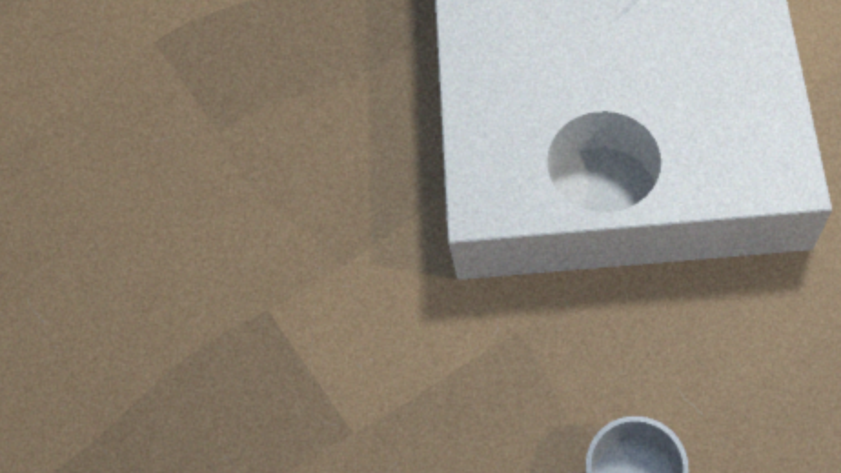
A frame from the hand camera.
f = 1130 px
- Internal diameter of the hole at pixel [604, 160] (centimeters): 3.7
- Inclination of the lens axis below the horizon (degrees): 65
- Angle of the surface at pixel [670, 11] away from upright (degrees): 90
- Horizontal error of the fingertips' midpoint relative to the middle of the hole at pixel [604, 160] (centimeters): 15.2
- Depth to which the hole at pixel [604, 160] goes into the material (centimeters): 2.6
